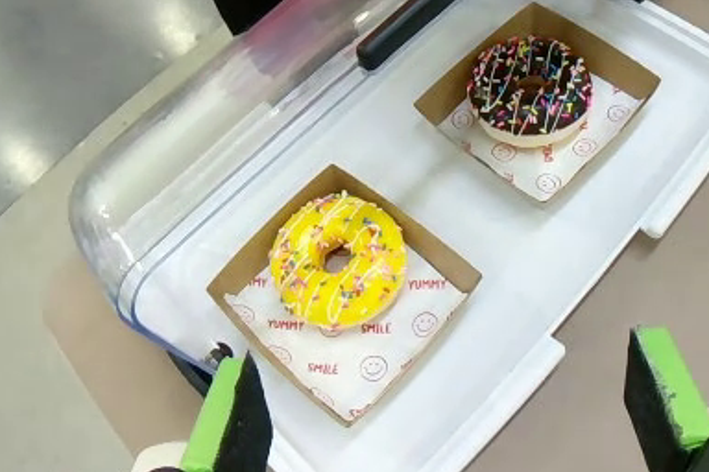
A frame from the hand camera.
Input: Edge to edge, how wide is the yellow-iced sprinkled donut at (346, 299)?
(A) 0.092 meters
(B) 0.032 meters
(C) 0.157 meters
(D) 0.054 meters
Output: (A)
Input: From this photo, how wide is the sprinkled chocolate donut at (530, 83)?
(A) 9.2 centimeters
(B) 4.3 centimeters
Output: (A)
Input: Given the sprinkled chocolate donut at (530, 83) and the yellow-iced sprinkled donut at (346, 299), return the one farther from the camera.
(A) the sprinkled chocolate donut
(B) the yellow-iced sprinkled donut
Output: (A)
